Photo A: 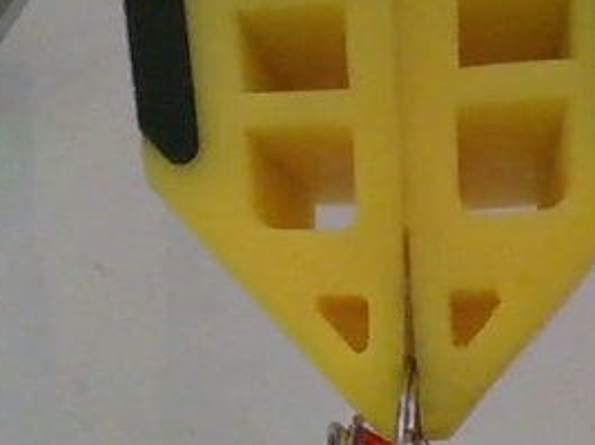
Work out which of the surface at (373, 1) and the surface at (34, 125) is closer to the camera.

surface at (373, 1)

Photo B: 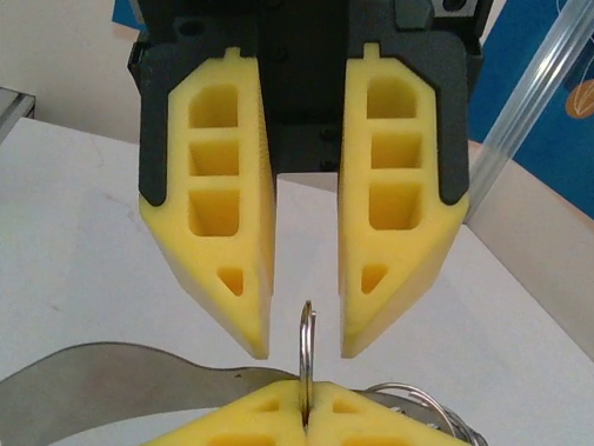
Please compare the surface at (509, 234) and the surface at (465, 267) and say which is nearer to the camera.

surface at (465, 267)

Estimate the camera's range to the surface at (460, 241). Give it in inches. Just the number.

29.3

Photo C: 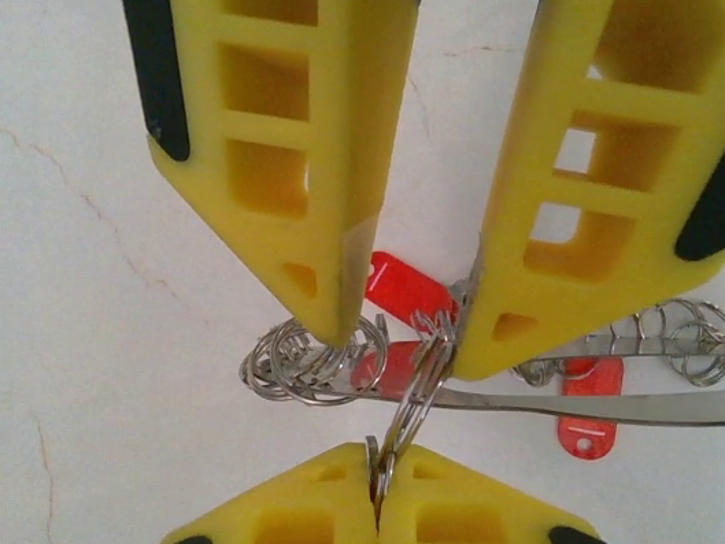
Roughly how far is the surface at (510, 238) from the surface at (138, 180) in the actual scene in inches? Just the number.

10.0

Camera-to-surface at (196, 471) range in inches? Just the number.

10.4

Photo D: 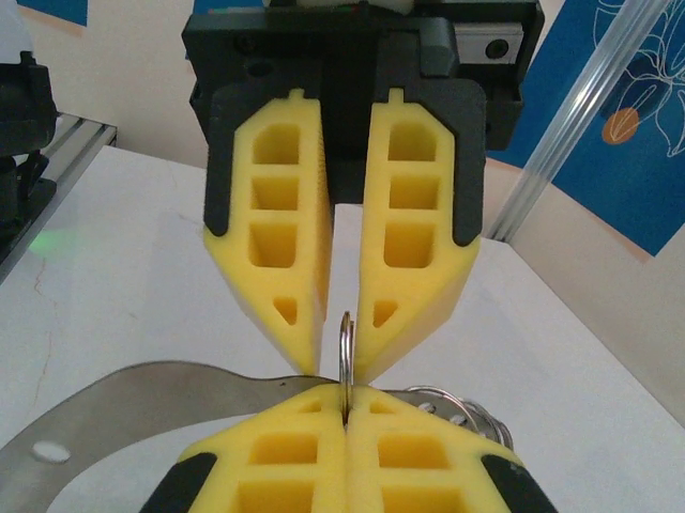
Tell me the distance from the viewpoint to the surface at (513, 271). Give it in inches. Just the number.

27.6

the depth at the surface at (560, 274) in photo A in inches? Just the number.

3.2

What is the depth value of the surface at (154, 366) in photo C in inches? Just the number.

10.7

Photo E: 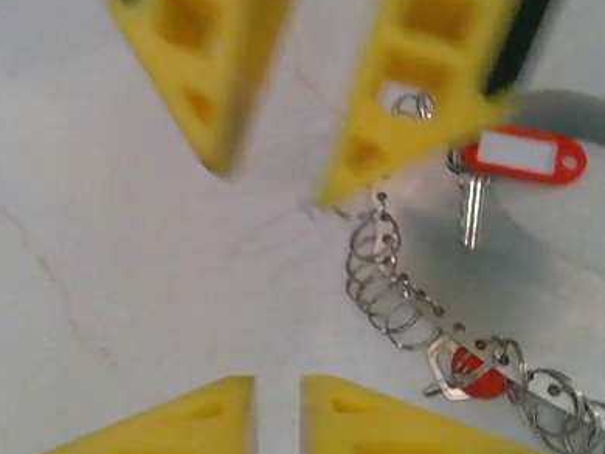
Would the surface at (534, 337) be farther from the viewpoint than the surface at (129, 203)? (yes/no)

No

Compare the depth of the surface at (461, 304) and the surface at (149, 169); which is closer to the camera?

surface at (461, 304)

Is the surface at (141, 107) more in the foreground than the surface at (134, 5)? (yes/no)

No

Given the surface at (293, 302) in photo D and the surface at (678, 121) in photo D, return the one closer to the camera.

surface at (293, 302) in photo D

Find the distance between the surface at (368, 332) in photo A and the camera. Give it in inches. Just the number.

3.3

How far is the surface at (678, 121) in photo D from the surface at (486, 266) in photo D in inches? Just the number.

13.2

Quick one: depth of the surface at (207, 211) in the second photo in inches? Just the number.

4.0

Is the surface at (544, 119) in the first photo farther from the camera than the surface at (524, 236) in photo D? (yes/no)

No

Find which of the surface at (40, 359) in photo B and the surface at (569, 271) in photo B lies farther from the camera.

surface at (569, 271) in photo B

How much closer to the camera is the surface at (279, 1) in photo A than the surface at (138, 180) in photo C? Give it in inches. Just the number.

7.6

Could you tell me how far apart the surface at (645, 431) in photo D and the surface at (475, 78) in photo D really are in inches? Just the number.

19.7

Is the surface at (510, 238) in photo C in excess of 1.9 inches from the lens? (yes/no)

Yes

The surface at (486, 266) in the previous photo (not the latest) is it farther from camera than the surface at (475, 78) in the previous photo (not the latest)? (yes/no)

Yes

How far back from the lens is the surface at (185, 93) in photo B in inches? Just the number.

4.1

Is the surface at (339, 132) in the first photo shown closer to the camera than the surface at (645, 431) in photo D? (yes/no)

Yes

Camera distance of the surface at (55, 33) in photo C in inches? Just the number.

11.4

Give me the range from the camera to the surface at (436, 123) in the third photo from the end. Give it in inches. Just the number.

9.3

